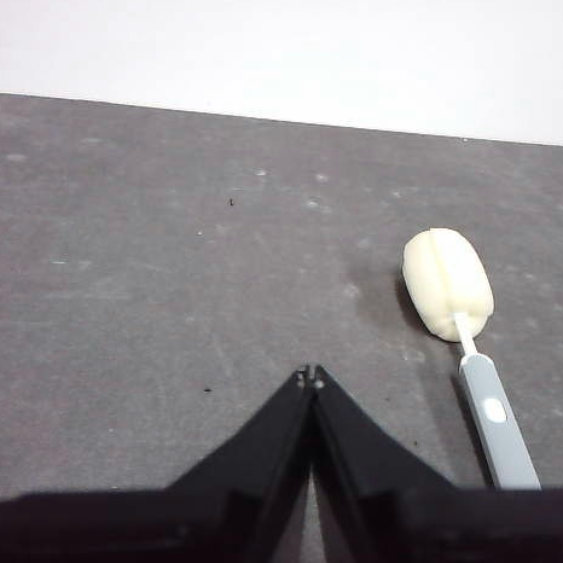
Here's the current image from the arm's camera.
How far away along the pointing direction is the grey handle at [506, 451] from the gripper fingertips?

Approx. 10.0 cm

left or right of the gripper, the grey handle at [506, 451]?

Right

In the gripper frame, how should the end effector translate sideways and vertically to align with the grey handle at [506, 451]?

Right 9.3 cm and down 9.8 cm

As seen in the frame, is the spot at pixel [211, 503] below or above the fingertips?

Below

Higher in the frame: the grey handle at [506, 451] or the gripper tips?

The gripper tips

